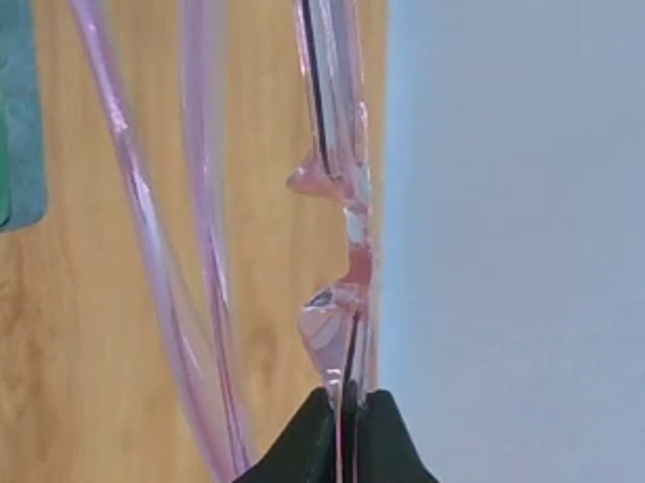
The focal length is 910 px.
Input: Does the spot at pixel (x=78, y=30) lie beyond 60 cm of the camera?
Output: no
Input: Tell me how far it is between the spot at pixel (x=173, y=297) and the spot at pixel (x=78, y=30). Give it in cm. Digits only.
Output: 14.3
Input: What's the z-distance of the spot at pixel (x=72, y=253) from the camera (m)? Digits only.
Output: 0.417
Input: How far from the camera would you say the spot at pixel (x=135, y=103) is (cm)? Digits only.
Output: 44.9
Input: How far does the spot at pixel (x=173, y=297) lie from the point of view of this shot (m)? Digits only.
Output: 0.481
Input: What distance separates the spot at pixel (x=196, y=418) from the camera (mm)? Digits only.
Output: 502
